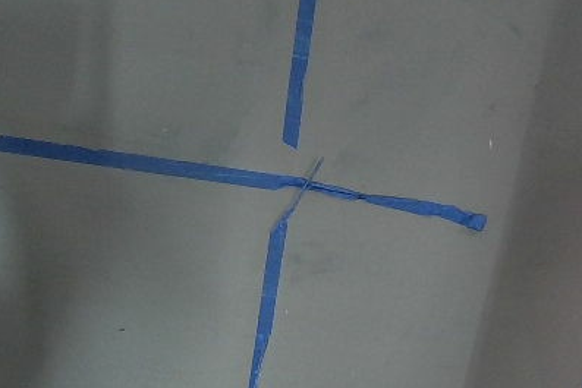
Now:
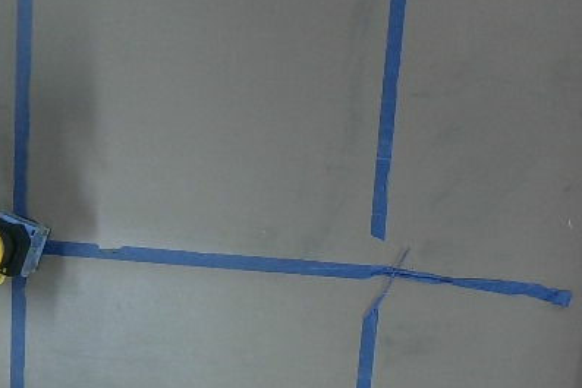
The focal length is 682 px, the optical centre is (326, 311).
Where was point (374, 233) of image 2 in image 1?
[286, 140]
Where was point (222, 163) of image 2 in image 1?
[118, 47]
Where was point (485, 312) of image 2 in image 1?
[399, 233]
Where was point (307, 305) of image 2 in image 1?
[210, 214]
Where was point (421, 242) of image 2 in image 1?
[336, 153]
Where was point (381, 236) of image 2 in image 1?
[294, 144]
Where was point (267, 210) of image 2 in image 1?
[168, 105]
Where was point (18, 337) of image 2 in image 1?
out of view
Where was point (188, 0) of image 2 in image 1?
out of view
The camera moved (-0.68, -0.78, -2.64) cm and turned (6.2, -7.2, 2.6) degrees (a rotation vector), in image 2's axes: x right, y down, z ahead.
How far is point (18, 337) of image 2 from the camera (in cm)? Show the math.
Same point in image 1: out of view, so can't triangulate
Estimated depth ≈ 47.2 cm
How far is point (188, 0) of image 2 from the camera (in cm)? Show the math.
Same point in image 1: out of view, so can't triangulate
Estimated depth ≈ 43.8 cm
